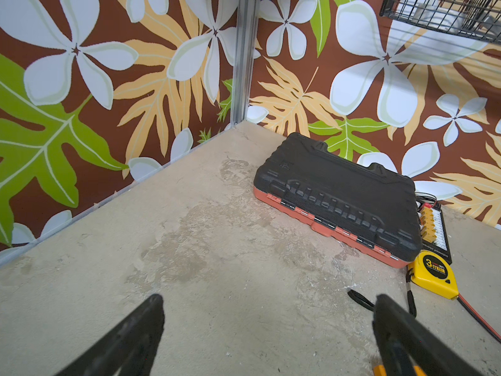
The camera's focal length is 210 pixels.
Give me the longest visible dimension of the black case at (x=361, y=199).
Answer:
25.8 centimetres.
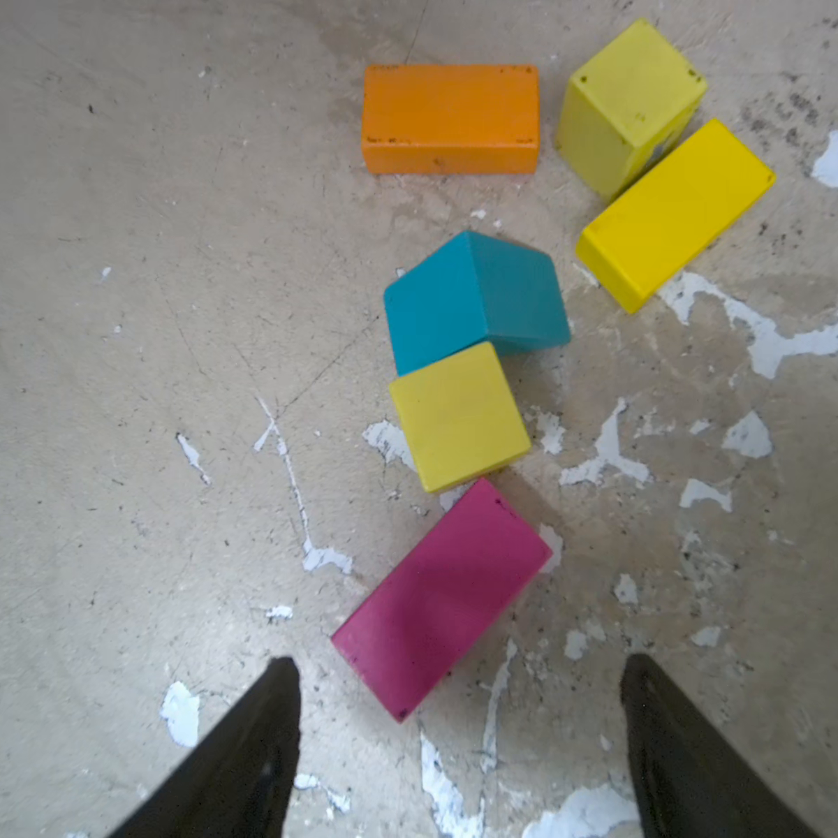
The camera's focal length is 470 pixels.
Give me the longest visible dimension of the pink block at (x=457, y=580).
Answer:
6.0 centimetres.
